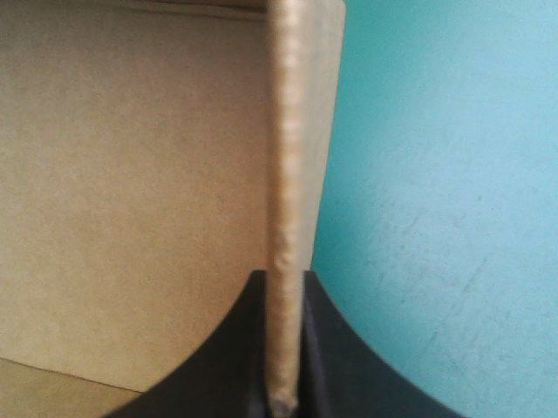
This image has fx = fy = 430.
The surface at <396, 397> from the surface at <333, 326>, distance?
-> 25 mm
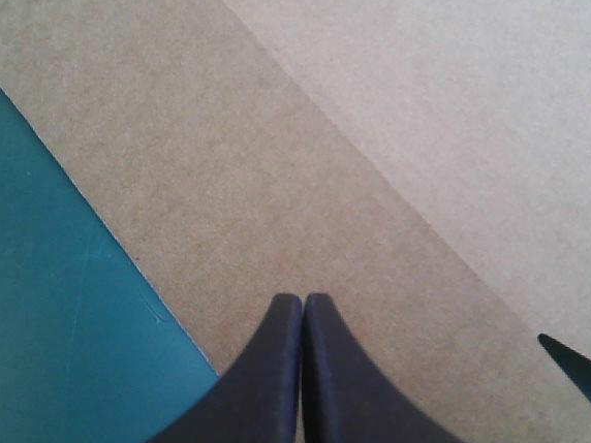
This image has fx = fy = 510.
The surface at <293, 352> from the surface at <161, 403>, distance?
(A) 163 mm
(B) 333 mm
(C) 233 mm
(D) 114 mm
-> D
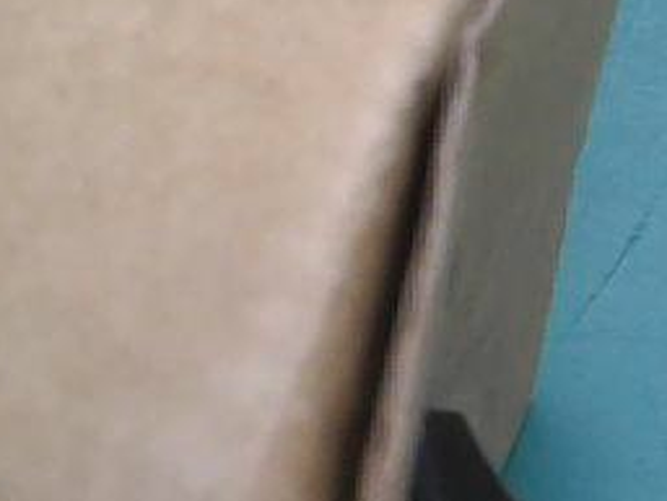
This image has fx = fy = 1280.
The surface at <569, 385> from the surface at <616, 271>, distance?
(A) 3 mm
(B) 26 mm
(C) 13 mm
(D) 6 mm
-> B
